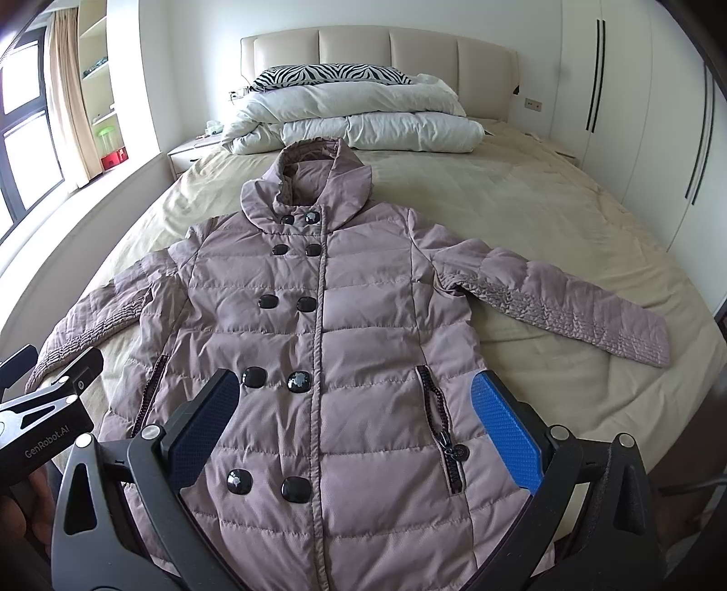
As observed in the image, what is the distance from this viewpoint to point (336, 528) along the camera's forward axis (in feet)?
0.592

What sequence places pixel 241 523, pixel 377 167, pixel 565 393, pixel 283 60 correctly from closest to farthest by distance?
pixel 241 523, pixel 565 393, pixel 377 167, pixel 283 60

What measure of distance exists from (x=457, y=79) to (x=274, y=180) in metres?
1.532

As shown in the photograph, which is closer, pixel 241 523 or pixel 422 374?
pixel 241 523

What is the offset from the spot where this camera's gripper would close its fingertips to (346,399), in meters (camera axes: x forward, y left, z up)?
(0.147, 0.012, -0.073)

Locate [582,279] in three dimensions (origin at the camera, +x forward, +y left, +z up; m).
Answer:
(0.429, -0.448, 0.028)

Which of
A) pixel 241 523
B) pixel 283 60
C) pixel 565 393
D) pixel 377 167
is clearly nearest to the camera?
pixel 241 523

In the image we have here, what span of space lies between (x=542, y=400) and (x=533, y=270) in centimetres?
18.2

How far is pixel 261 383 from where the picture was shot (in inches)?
11.18

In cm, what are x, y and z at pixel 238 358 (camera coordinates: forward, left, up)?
(30.3, 13.8, -7.6)

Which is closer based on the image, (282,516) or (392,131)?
(282,516)

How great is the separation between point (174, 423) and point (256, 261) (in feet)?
1.214

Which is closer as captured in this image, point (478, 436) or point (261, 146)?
point (478, 436)

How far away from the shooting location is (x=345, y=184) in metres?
0.512

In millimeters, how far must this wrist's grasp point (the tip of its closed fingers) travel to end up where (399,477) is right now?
161

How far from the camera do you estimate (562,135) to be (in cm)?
134.7

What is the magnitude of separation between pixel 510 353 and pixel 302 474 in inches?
11.21

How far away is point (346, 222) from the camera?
47.5cm

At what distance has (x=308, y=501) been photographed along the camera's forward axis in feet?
0.655

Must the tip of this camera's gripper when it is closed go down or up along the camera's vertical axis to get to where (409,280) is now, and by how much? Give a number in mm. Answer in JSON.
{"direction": "up", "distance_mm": 54}

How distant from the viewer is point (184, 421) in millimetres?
73

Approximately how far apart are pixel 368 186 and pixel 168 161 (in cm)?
163.2

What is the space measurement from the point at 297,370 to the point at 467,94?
1796mm

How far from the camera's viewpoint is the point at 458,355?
30.0cm

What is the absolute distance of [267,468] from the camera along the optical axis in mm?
220

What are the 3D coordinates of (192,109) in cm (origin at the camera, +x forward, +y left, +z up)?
(144.4, 117.7, 131.7)

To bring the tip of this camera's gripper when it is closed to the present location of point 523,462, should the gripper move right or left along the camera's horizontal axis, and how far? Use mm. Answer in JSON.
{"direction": "right", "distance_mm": 52}
